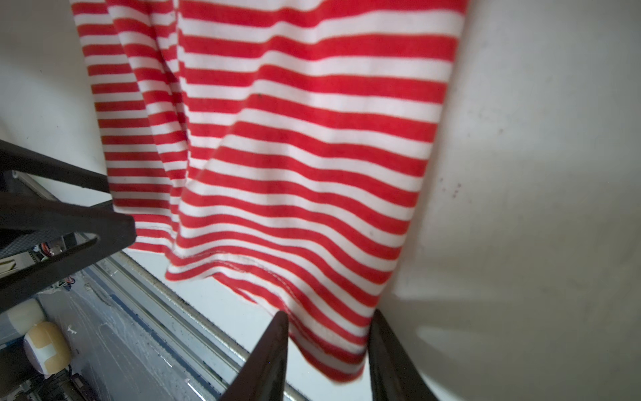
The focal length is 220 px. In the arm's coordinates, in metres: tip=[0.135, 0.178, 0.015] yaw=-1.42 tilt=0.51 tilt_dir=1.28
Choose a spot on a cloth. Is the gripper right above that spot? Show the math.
Cloth: at (268, 107)
Going straight down, the gripper lands at: (324, 323)
Error right in the image ≈ -0.018 m
Error up in the image ≈ 0.081 m
Image right, in the arm's axes = (cos(yaw), sin(yaw)) = (cos(-1.42), sin(-1.42)) = (0.150, -0.989)
Image up, in the arm's axes = (-sin(yaw), cos(yaw)) = (0.989, 0.150)
Move = error right * image right + error up * image up = -0.018 * (0.150, -0.989) + 0.081 * (0.989, 0.150) = (0.077, 0.030) m
Goal = tip + move = (0.135, 0.178) + (0.077, 0.030) = (0.212, 0.208) m
Length of the move = sqrt(0.077^2 + 0.030^2) = 0.083 m
Lined up (within 0.02 m)? 0.083 >= 0.02, so no
